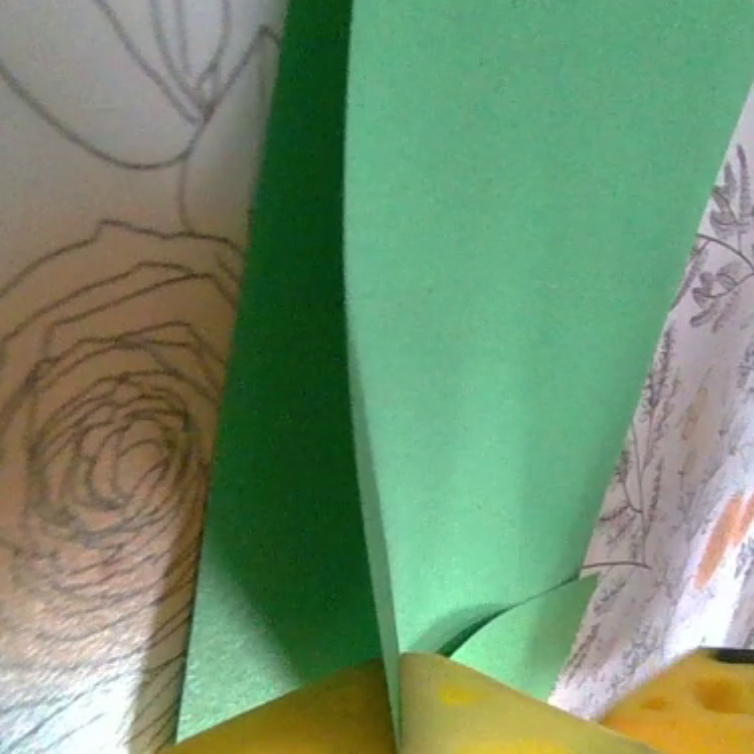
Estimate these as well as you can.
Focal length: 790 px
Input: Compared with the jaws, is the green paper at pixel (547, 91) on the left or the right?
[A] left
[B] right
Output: B
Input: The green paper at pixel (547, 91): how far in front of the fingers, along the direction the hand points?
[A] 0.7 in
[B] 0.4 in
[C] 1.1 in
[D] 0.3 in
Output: C
